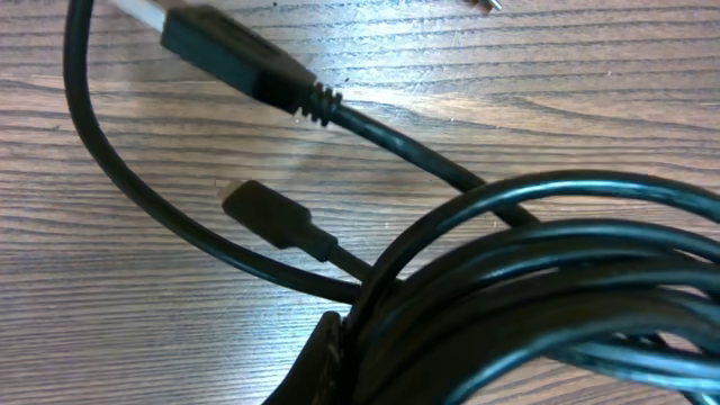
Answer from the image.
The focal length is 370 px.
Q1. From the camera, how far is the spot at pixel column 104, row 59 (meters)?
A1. 0.138 metres

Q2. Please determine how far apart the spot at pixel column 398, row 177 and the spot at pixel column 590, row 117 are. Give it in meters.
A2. 0.103 metres

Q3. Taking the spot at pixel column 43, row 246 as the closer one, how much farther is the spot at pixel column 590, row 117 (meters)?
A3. 0.030 metres

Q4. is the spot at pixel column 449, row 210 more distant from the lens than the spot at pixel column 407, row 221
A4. No

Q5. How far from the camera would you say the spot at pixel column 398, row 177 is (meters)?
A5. 0.174 metres

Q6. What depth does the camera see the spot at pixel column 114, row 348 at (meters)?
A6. 0.173 metres

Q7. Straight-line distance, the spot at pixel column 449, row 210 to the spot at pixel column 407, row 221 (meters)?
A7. 0.096 metres

